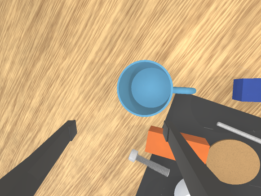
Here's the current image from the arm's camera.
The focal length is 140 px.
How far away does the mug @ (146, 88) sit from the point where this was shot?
0.294 m

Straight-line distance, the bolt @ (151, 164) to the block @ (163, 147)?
0.058 m

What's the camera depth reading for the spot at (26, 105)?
0.403 m

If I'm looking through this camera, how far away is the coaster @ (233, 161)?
0.259 m

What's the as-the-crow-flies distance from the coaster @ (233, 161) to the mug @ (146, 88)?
0.211 m

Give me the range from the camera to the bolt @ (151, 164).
0.293 m

